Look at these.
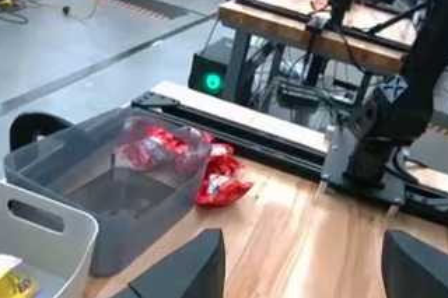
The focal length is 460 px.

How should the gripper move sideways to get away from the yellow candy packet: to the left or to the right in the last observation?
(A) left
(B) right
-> B
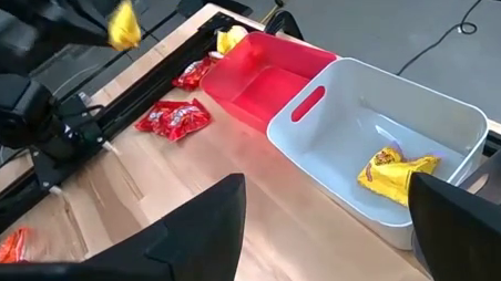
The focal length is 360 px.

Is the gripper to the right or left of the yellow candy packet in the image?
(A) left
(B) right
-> A
